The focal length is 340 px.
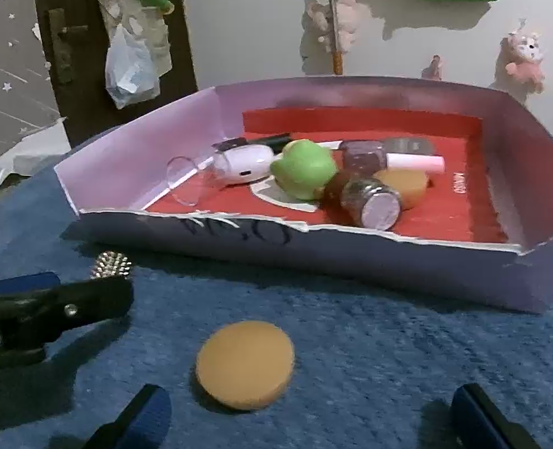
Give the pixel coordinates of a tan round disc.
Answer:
[245, 365]

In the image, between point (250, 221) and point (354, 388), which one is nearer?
point (354, 388)

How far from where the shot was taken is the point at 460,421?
8.5 cm

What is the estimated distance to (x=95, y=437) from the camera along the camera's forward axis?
69mm

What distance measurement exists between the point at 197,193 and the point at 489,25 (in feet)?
4.483

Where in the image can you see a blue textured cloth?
[476,376]

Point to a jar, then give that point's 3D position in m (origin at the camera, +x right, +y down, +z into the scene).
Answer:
(373, 204), at (0.053, -0.012, 0.184)

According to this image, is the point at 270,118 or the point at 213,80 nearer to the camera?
the point at 270,118

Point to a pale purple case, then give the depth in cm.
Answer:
[242,165], 26.9 cm

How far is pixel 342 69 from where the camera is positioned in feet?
3.909

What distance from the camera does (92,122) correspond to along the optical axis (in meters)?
0.962

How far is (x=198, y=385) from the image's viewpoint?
0.127 meters

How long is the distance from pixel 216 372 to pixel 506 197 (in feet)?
0.744

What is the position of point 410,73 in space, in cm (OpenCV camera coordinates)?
(51.6, -63.9, 122.3)

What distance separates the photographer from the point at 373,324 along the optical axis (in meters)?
0.140

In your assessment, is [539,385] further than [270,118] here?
No

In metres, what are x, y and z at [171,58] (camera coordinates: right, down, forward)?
(-0.462, -0.740, 1.330)

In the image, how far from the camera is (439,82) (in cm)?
27.6

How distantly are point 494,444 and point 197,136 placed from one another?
1.218ft

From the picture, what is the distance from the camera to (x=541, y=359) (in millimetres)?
104

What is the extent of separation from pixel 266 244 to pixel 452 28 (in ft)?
4.511
